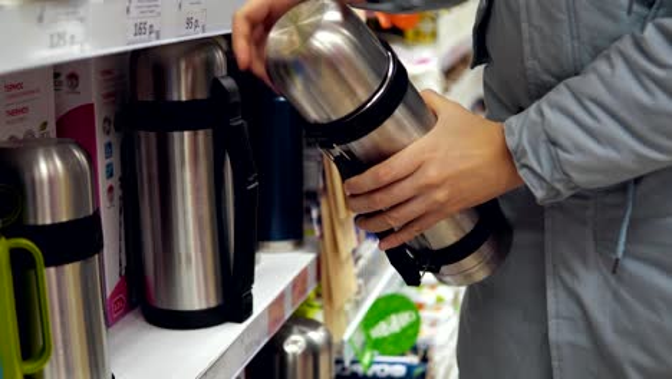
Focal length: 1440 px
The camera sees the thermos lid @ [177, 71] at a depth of 59.8 in.
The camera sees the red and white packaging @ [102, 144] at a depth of 62.6 in.
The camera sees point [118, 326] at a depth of 63.3 in.
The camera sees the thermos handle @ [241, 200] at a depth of 62.9 in.
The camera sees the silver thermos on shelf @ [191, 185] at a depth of 61.3 in.
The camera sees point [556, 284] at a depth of 58.9 in.
